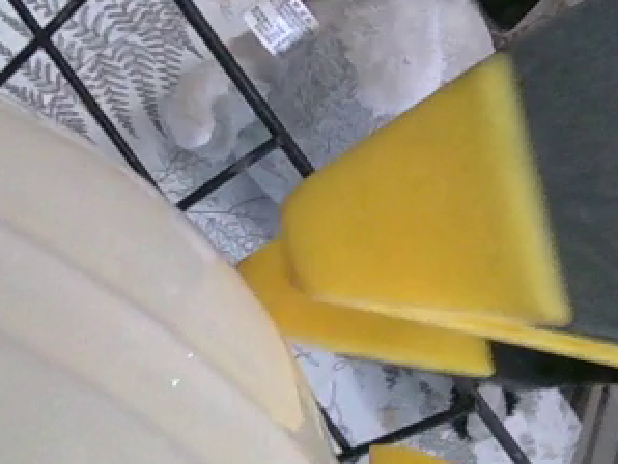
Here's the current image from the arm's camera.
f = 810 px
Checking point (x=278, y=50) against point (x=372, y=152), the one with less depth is point (x=372, y=152).
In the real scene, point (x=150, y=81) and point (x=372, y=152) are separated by 32 centimetres, point to point.
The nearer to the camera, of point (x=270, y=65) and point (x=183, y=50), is point (x=270, y=65).
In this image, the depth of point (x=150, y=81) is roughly 41 centimetres.
